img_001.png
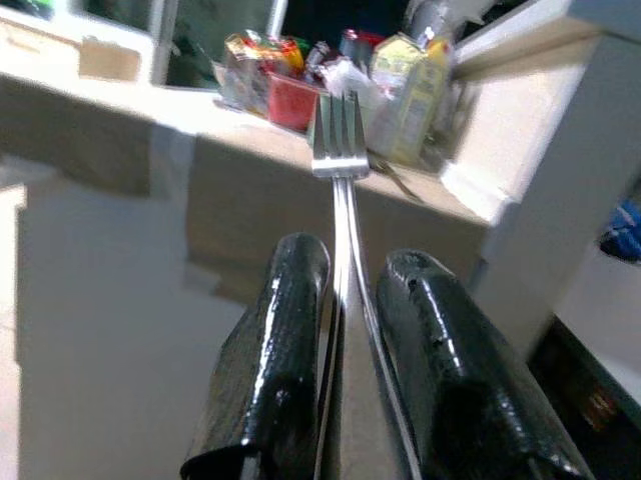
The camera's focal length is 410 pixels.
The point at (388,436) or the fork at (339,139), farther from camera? fork at (339,139)
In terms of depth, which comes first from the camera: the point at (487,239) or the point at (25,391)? point at (487,239)
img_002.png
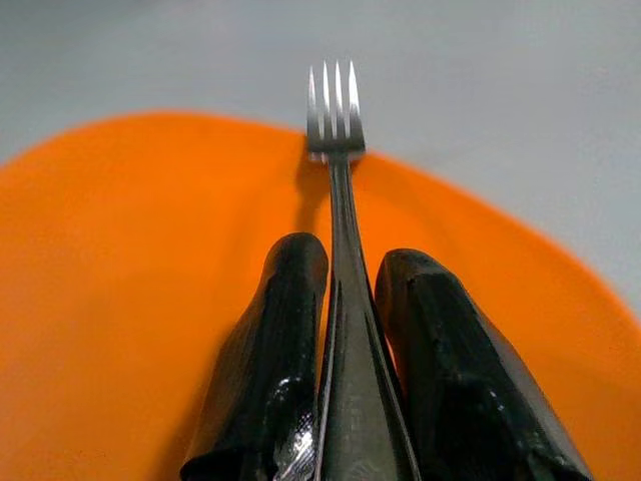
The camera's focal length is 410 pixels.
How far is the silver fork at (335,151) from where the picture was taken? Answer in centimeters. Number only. 15.8
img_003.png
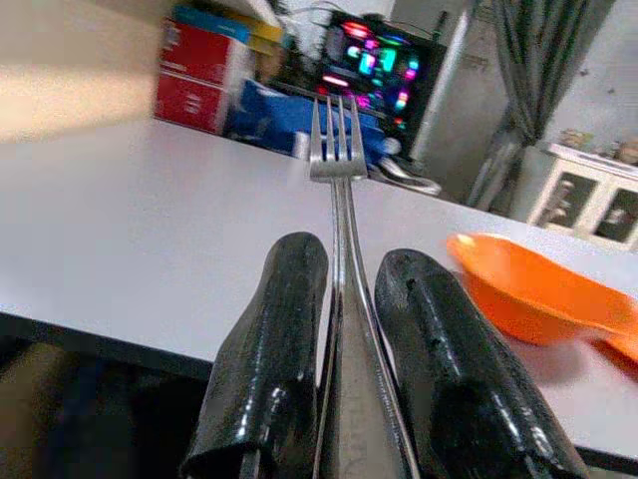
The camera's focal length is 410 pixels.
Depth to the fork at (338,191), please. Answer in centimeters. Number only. 13.7
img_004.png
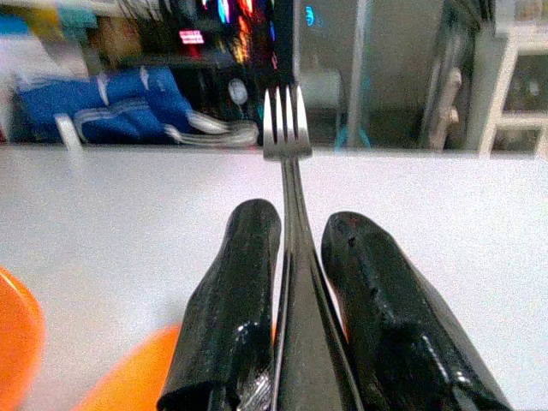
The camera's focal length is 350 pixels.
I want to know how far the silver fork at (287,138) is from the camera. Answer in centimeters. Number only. 15.0
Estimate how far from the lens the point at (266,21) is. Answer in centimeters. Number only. 102.7
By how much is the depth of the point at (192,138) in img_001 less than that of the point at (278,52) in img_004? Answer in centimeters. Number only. 61.8
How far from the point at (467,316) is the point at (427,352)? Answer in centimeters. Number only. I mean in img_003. 0.9
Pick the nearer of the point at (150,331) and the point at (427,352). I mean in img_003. point at (427,352)
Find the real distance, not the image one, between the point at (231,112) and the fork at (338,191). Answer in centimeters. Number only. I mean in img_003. 86.0
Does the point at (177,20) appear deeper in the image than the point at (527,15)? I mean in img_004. no
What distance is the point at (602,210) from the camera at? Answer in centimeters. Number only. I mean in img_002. 14.0
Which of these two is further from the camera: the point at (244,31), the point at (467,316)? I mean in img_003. point at (244,31)
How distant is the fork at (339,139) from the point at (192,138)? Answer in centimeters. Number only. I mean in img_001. 28.9
